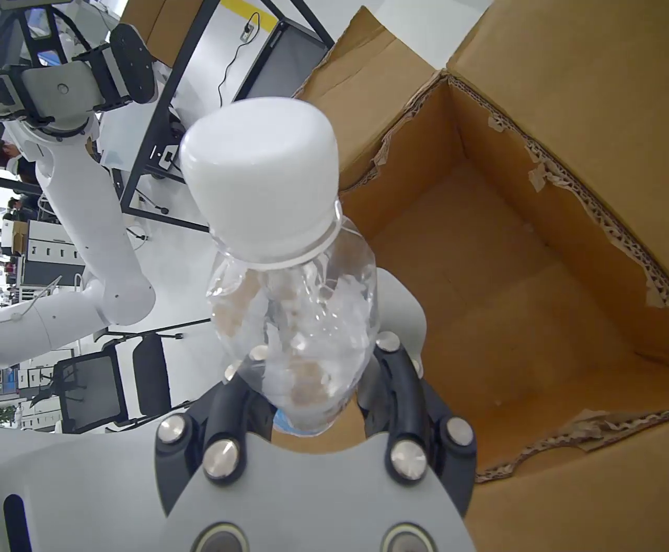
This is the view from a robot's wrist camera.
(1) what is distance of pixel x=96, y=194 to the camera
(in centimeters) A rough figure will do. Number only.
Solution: 36
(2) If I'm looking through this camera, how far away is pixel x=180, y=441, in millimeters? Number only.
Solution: 64
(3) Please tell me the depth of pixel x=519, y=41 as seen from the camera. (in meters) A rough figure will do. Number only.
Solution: 0.15
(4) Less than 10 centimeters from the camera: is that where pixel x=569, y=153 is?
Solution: No.
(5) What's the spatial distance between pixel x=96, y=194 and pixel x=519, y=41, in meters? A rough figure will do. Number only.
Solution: 0.52
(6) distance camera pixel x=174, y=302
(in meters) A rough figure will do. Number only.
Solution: 1.96
